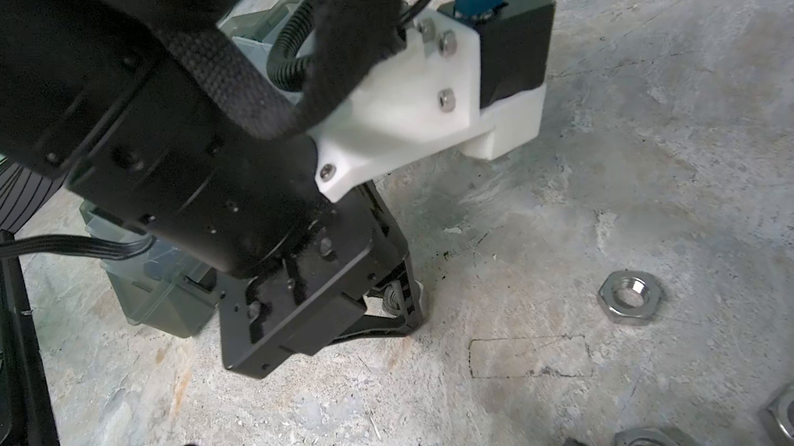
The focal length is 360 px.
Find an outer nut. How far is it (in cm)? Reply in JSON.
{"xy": [629, 291], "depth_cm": 16.8}
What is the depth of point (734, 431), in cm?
13.4
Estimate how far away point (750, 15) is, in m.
0.213
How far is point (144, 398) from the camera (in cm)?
26.2
